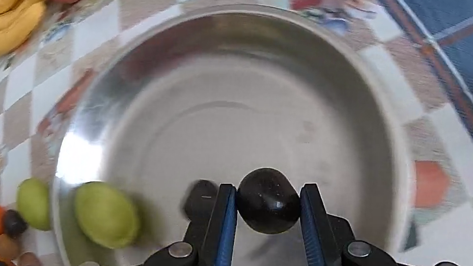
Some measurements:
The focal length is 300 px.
**Question:** In camera depth, does carrying the dark fruit at (267, 207) to the steel bowl at (345, 93) take it farther from the lens or closer to the lens?
**Answer:** farther

**Question:** If the steel bowl at (345, 93) stays put, which way does the dark fruit at (267, 207) go to reach it, right or left?
**Answer:** right

**Question:** Is the dark fruit at (267, 207) slimmer than 4 cm? Yes or no?
**Answer:** yes

**Question:** Please state whether the dark fruit at (267, 207) is down or up from the steel bowl at (345, 93) in the image frame.
**Answer:** down

